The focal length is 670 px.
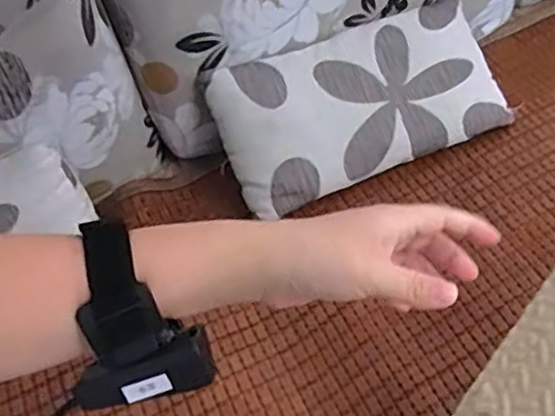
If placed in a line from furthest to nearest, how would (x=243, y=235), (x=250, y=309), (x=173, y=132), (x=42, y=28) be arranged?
(x=173, y=132) → (x=250, y=309) → (x=42, y=28) → (x=243, y=235)

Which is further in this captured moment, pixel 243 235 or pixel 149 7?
pixel 149 7

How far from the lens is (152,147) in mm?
1162

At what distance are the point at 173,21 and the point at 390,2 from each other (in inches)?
15.07

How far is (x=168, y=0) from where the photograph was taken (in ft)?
3.242

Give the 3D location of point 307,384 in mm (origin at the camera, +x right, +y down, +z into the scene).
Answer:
(44, 247, 957)

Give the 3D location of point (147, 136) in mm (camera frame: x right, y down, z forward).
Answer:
(-212, -119, 1136)

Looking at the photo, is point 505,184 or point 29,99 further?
point 505,184

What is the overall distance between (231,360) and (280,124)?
1.203 feet

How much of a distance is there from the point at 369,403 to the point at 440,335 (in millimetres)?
136

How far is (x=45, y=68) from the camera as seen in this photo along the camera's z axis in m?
0.963

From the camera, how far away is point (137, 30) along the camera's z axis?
1.008m

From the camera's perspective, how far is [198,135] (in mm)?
1176

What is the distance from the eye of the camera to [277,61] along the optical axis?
3.493ft

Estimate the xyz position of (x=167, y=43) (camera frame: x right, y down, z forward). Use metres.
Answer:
(-0.163, -0.249, 1.026)

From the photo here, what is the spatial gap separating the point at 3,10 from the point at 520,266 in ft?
2.633

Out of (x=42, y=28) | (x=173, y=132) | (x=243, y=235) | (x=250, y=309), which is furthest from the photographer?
(x=173, y=132)

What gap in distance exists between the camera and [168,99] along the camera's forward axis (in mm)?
1081

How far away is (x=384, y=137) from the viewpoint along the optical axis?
1.108m

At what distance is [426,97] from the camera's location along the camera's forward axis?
1.101m

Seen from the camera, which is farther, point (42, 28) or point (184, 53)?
point (184, 53)

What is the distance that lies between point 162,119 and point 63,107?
156 millimetres

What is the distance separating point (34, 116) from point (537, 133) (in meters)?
0.813
